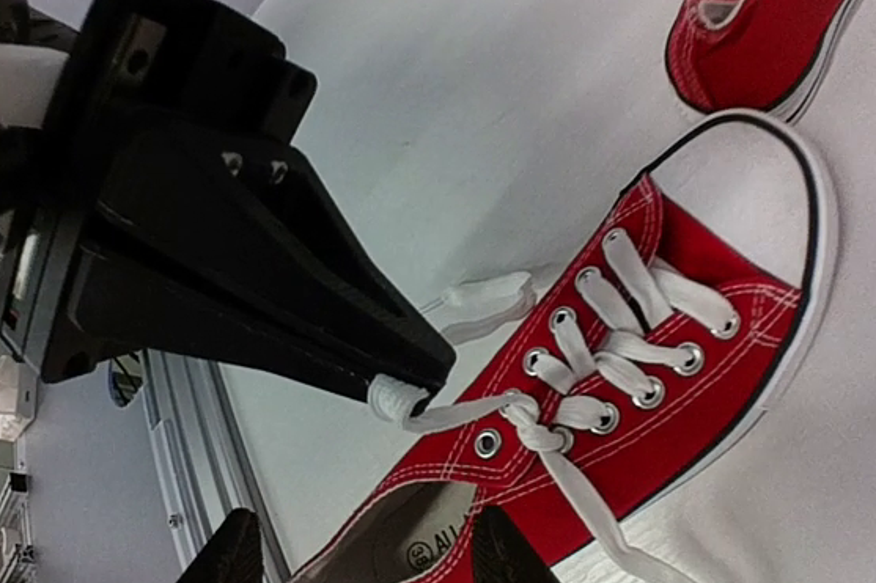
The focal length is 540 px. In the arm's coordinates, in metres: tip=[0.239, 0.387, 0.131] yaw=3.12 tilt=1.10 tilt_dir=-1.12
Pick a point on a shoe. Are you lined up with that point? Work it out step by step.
Shoe: at (673, 332)
Going straight down, the gripper lands at: (548, 508)
Error right in the picture ~ 0.046 m
Error up in the picture ~ 0.048 m
Picture right, in the arm's axes = (cos(yaw), sin(yaw)) = (cos(3.12), sin(3.12)) = (-1.000, 0.022)
Picture up, in the arm's axes = (-sin(yaw), cos(yaw)) = (-0.022, -1.000)
Move = error right * picture right + error up * picture up = 0.046 * (-1.000, 0.022) + 0.048 * (-0.022, -1.000) = (-0.047, -0.047) m
Goal = tip + move = (0.239, 0.387) + (-0.047, -0.047) = (0.192, 0.340) m
Length of the move = sqrt((-0.047)**2 + (-0.047)**2) = 0.066 m
Lined up (within 0.02 m)? 0.066 >= 0.02, so no
